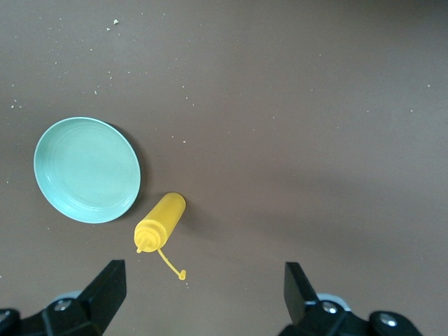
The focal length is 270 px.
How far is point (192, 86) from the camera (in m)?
0.464
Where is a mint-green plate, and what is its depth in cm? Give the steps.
Position in the image: (86, 164)
Opposite edges: (47, 130), (127, 210)
Size in the image = √((127 - 47)² + (210 - 130)²) = 113 px
Real size ≈ 19.7 cm
Depth = focal length · real size / size in the image = 270 · 19.7 / 113 = 47.1 cm
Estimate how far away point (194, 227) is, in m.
0.525
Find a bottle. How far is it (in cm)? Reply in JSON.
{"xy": [152, 231], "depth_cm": 37.4}
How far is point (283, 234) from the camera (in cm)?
51.5
